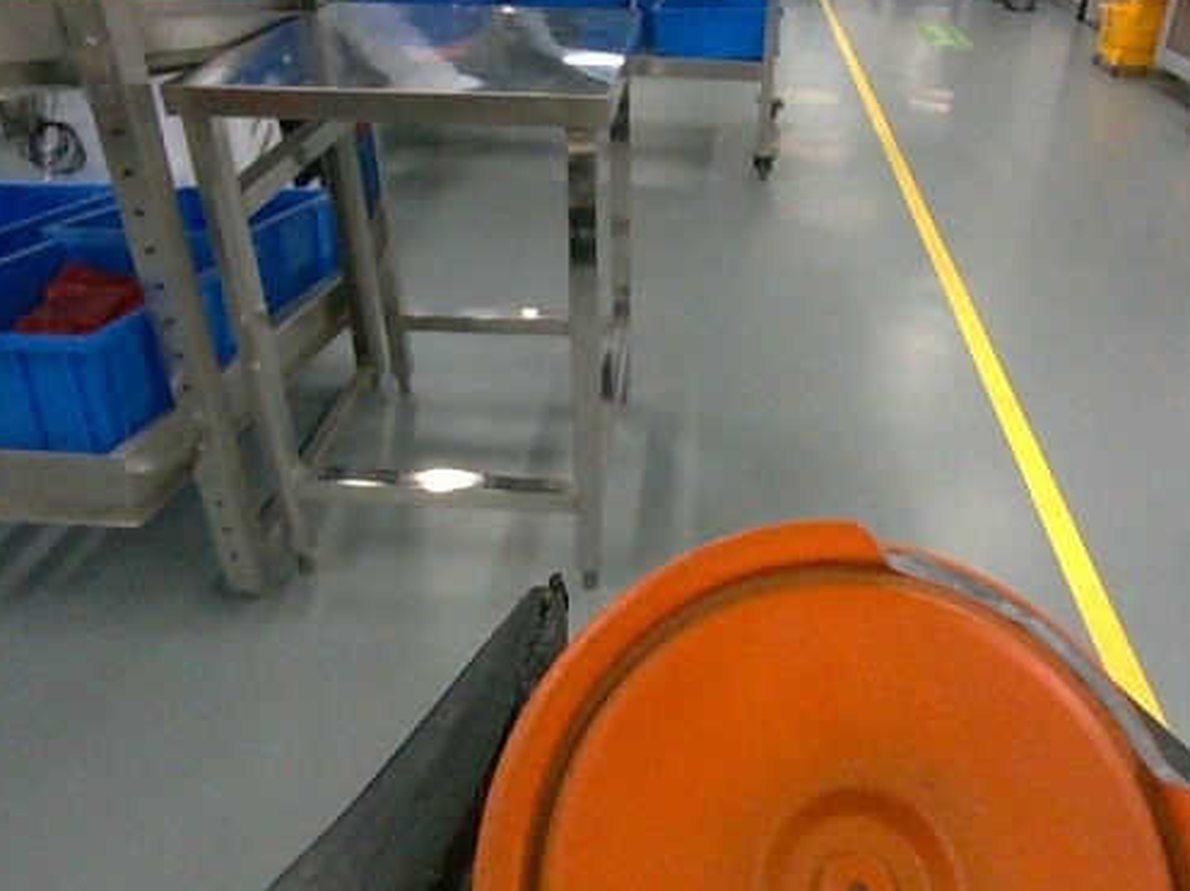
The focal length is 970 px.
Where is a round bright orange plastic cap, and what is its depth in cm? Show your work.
Pixel: (851, 759)
Endpoints: (511, 735), (1152, 735)
Span in the image = 1152 - 511 = 641 px
True span ~ 4.5 cm
Distance = focal length * true span / span in the image = 970 * 4.5 / 641 = 6.8 cm
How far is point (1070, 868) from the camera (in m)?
0.07
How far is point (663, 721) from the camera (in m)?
0.07
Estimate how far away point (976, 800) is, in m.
0.07
